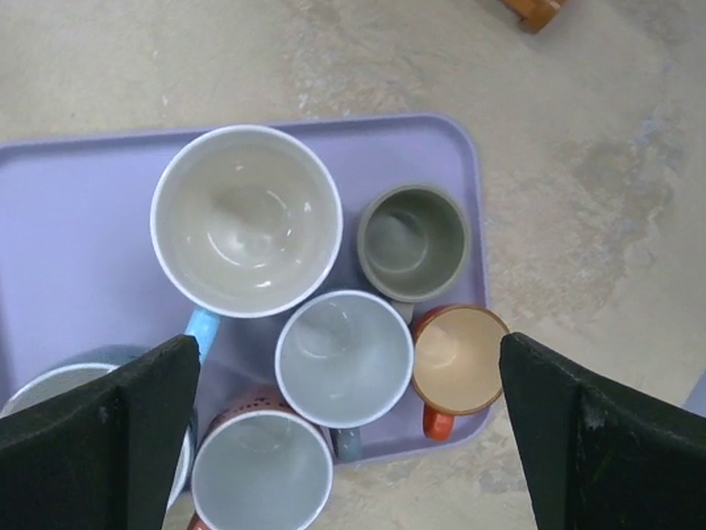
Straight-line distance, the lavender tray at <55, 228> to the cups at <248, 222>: 113 mm.
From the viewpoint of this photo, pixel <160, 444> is 117 mm away.
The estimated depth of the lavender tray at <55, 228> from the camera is 305 mm.
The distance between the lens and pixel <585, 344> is 376 mm.
